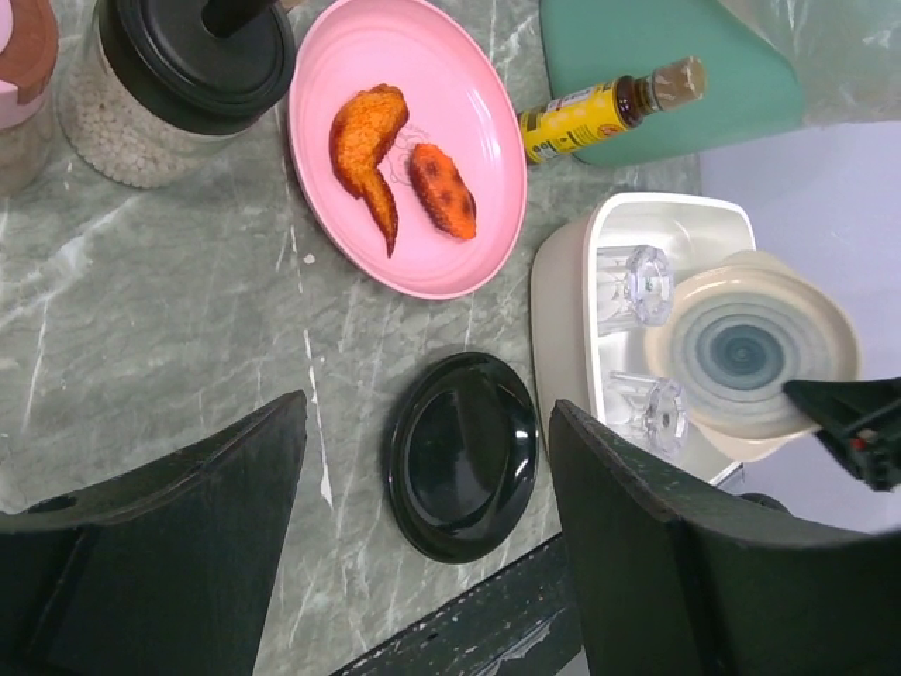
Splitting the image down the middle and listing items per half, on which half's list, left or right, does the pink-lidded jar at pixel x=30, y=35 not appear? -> right
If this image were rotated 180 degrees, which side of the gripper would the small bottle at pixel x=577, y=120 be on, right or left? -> left
